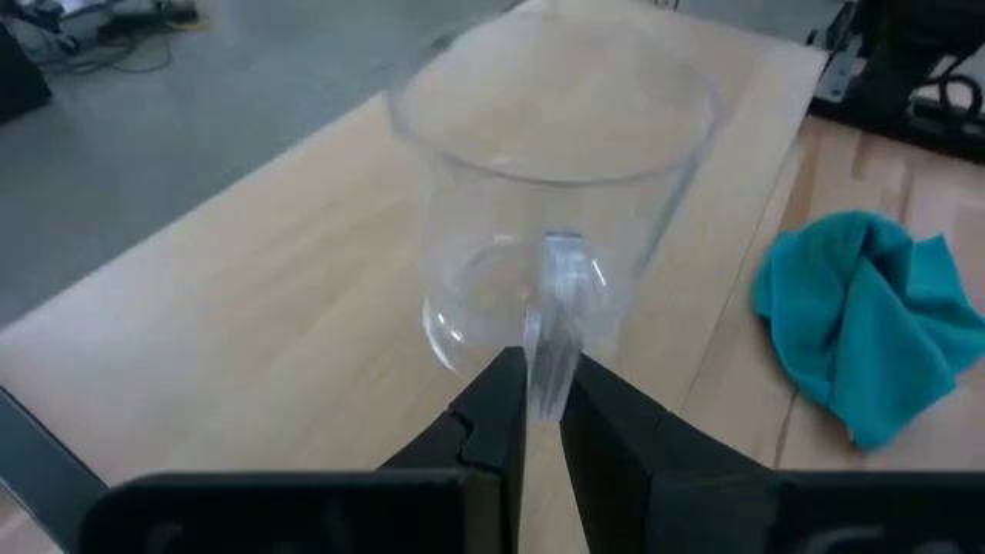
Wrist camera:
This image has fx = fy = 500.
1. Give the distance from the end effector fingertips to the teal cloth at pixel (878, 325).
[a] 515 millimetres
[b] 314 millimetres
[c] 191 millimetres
b
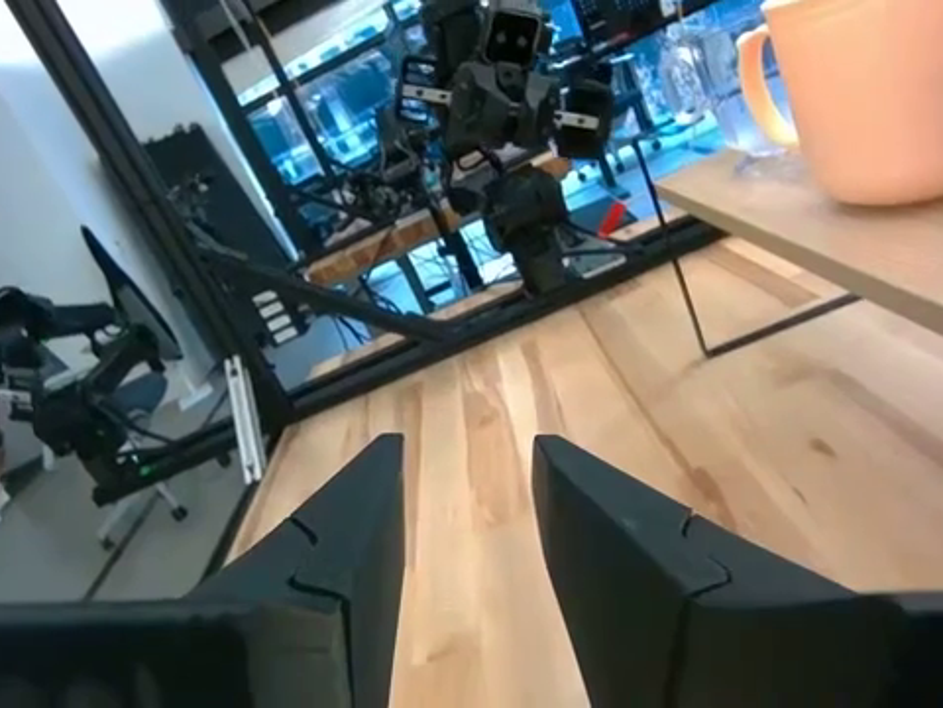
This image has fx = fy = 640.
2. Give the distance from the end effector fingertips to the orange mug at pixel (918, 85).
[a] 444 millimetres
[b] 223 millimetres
b
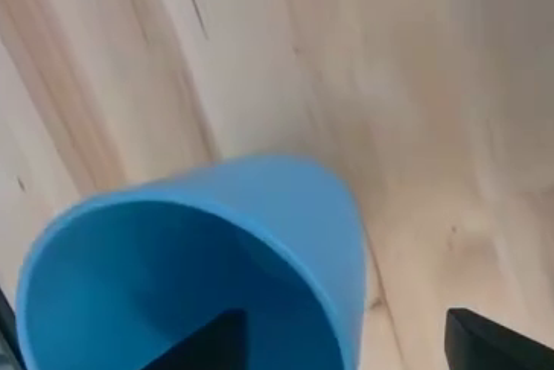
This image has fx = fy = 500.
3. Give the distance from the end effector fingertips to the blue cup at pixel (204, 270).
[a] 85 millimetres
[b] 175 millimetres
a
